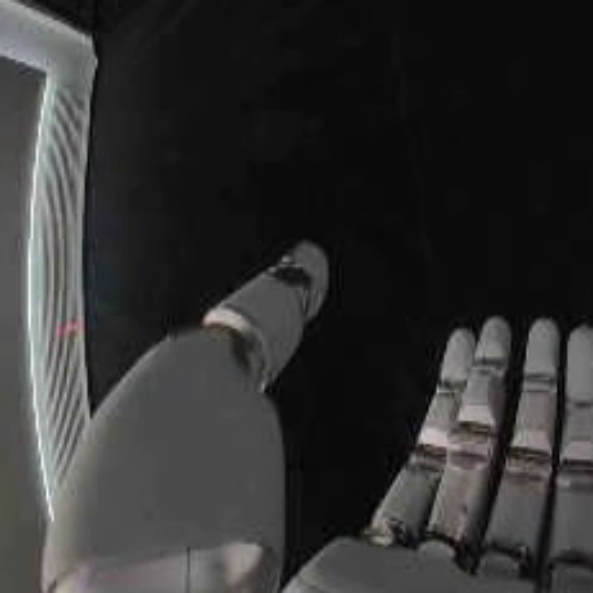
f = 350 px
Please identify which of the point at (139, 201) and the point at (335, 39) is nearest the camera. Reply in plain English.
Pretty sure it's the point at (335, 39).
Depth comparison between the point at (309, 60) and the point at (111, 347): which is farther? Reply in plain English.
The farther one is the point at (111, 347).
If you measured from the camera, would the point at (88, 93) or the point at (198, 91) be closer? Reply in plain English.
The point at (198, 91) is closest.
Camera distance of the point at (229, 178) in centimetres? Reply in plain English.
Approximately 89.0 cm.
